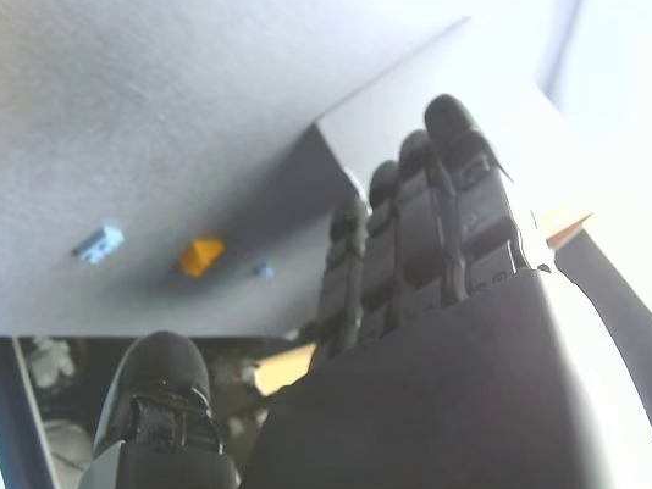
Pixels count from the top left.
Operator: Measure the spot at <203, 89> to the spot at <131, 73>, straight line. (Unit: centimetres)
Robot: Roughly 4.1cm in a straight line.
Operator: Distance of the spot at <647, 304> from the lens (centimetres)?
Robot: 52.6cm, roughly.
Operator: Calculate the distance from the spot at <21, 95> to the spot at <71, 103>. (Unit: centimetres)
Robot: Around 2.2cm, point to point.
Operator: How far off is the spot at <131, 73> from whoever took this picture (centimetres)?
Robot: Looks like 22.3cm.
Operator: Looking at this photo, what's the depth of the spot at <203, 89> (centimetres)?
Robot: Approximately 25.3cm.
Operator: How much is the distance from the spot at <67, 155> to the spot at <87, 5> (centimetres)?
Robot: It's about 9.5cm.
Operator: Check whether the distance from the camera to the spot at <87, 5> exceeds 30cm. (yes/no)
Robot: no
